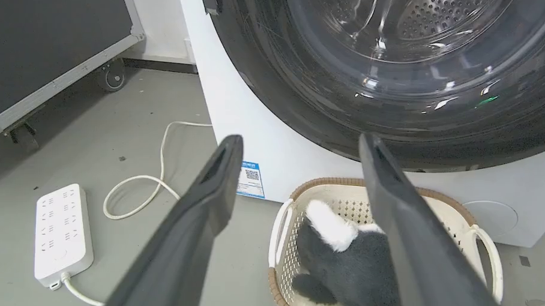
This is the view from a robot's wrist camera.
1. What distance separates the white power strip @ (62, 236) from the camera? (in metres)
About 0.587 metres
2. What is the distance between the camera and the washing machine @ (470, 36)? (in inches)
About 14.6 inches
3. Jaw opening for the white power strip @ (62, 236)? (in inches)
About 4.5 inches
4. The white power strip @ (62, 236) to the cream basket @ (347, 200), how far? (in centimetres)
About 59.0 centimetres
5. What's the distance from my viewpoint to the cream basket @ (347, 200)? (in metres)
About 0.531 metres
